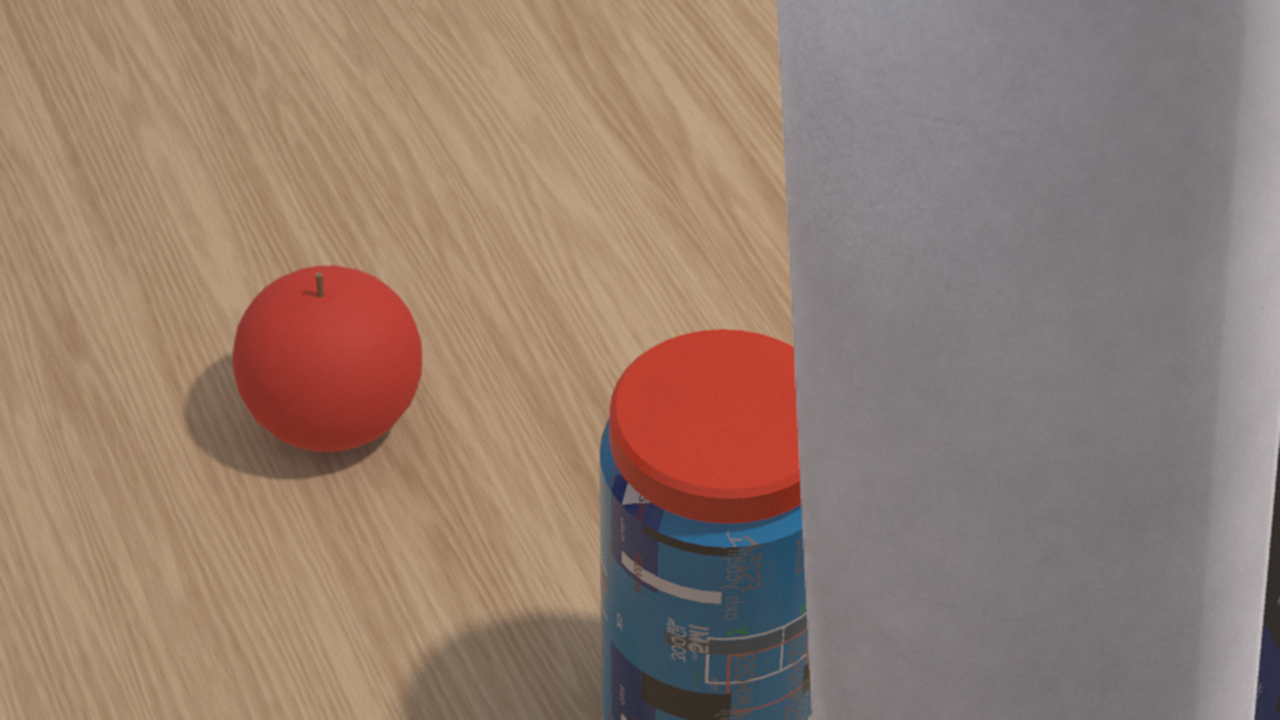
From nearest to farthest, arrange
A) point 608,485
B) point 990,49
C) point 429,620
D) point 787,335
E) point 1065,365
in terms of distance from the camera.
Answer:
point 990,49 → point 1065,365 → point 608,485 → point 429,620 → point 787,335

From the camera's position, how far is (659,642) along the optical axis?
821 millimetres

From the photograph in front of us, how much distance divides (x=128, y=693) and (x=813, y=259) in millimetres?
605

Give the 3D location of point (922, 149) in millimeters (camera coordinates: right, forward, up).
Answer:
(34, 321, 25)

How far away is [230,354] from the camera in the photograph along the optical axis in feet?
3.352

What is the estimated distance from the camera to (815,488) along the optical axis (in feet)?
1.241

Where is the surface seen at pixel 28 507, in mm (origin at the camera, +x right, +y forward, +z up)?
(-222, 966, -54)

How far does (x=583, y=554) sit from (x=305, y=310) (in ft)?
0.433

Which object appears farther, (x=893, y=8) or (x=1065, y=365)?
(x=1065, y=365)

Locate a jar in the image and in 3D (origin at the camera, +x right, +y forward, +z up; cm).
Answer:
[704, 535], at (1.9, 78.1, -5.1)

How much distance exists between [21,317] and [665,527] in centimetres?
35.9

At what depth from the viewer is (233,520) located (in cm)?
96.2

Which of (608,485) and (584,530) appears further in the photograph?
(584,530)

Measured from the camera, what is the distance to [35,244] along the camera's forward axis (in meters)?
1.064

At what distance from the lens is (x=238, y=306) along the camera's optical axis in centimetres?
104.0

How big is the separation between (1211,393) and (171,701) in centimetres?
61.8

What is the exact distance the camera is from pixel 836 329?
0.352 m

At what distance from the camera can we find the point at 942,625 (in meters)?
0.367
